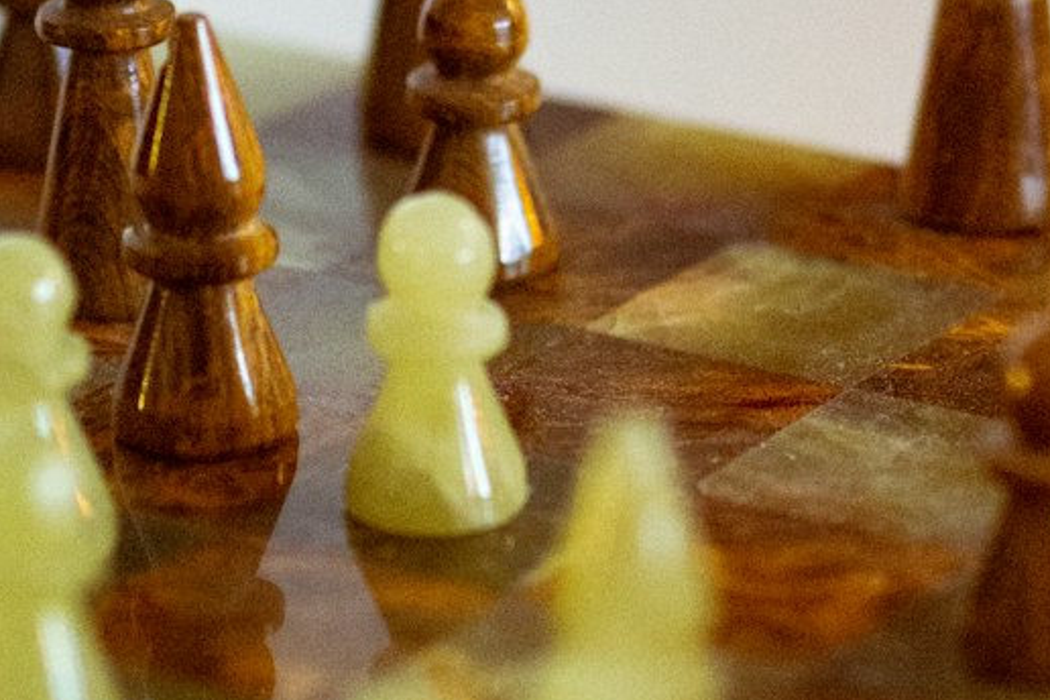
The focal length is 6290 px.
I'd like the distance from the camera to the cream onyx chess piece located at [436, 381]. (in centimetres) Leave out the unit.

68.3

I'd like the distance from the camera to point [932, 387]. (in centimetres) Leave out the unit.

72.8

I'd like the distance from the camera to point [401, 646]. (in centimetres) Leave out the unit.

65.7

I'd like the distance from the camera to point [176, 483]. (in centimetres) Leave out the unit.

70.0

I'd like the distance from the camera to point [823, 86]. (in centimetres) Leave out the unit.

90.0

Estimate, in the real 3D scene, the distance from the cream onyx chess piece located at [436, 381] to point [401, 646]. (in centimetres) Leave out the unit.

3.7

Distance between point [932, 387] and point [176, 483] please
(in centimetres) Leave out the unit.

9.1

